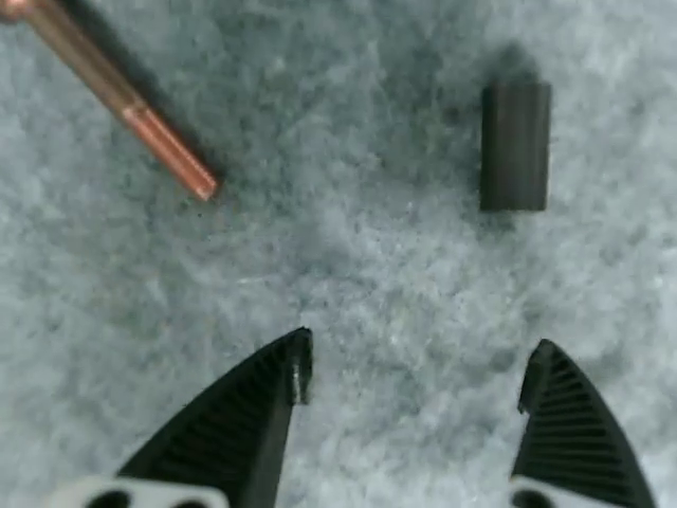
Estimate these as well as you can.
Seen from the camera, which is farther off, the point at (625, 298) or the black cylindrical sleeve @ (514, 145)?
My answer is the point at (625, 298).
Can you tell if the point at (125, 262) is more than 200 mm away from the camera? (Y/N)
N
Checking: how far is the point at (571, 276) from my camera right now?
Its depth is about 146 mm.
How far are the black cylindrical sleeve @ (514, 145) and the point at (327, 274) from each other?
Around 62 mm.
Depth estimate for the point at (238, 128), please.
I'd estimate 132 mm.
More than 300 mm between the camera and the point at (313, 307)? (Y/N)
N
